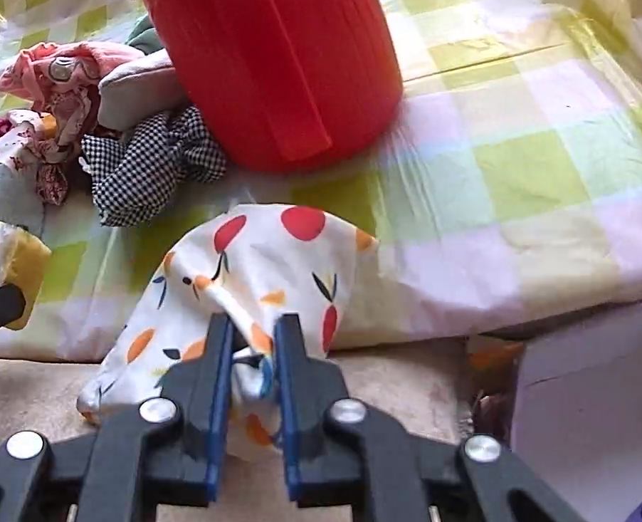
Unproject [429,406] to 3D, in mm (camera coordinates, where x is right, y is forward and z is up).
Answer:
(51, 188, -66)

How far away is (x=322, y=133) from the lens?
0.615 ft

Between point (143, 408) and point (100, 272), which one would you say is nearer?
point (143, 408)

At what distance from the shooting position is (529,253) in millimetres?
199

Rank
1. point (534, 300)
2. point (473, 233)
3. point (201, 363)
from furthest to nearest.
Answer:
1. point (473, 233)
2. point (534, 300)
3. point (201, 363)

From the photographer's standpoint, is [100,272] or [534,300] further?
[100,272]

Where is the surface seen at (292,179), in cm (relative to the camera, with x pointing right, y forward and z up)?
(-1.8, 26.9, 5.1)

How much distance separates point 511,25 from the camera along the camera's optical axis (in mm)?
283

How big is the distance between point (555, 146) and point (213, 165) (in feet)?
0.700

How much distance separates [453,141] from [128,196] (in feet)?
0.657

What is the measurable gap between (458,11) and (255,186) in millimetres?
231

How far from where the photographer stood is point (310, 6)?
0.179 metres

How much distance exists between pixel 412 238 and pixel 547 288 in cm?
7.5

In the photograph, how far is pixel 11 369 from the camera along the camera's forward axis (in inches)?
9.92

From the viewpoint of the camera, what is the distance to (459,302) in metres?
0.199

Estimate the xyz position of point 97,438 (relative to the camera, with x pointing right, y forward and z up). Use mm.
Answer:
(-40, 68, -34)

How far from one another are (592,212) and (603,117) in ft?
0.240

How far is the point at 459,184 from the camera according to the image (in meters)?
0.232

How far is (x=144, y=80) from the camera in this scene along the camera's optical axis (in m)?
0.260

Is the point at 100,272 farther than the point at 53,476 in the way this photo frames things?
Yes

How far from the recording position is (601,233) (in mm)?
190

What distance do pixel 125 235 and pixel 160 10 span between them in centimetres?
16.3

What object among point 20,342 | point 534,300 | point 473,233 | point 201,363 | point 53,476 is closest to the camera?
point 53,476
